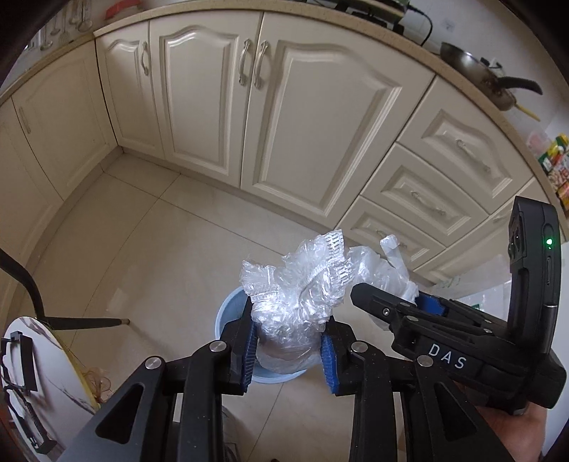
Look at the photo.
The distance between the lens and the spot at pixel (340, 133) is 21 inches.
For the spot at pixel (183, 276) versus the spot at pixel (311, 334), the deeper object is the spot at pixel (183, 276).
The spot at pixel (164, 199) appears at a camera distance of 32 inches.
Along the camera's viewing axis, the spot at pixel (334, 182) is 27 inches out.
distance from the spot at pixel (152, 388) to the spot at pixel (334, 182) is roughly 27 inches
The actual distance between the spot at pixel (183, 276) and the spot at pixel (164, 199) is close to 13 inches.
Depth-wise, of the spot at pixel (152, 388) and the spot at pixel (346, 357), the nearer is the spot at pixel (152, 388).
